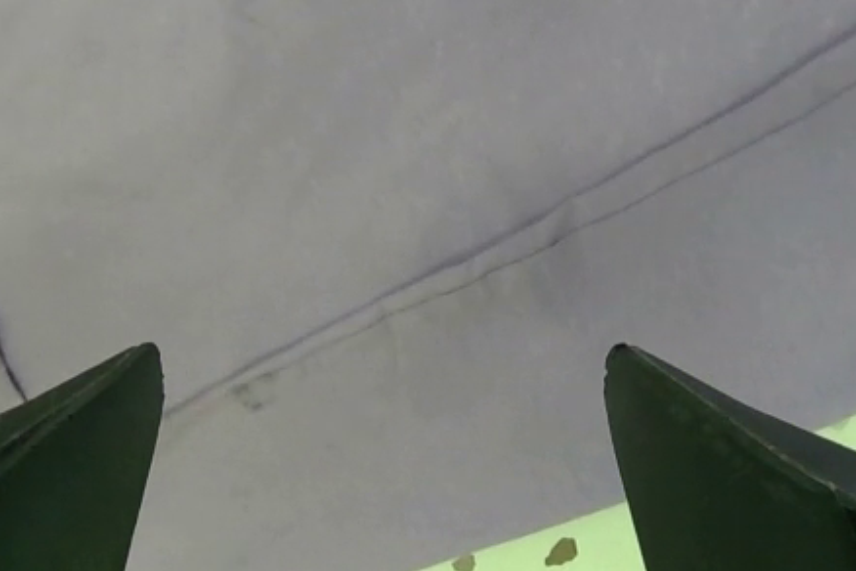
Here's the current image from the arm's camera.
How far does the TCP still need to travel forward to reach the level of the cloth near (223, 77)? Answer: about 14.7 cm
How much do the fingers need to go left or right to get in line with the cloth near (223, 77)? Answer: 5.8 cm left
